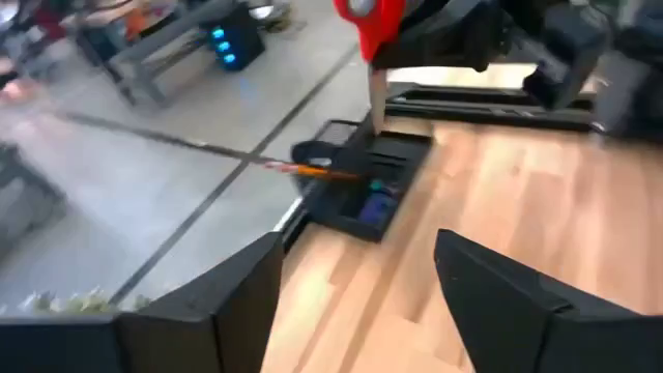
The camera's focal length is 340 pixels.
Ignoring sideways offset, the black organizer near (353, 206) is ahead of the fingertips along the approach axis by 12.1 in.
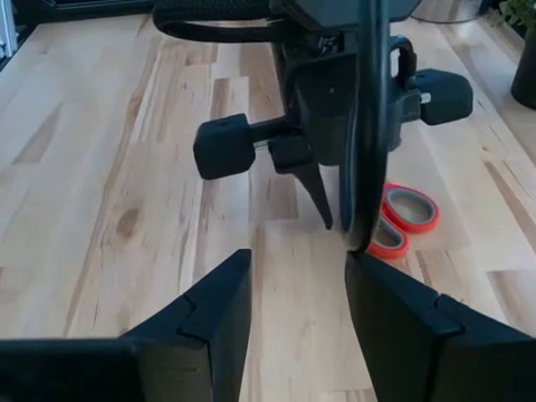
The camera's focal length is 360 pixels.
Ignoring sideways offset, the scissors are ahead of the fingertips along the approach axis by 7.5 in.
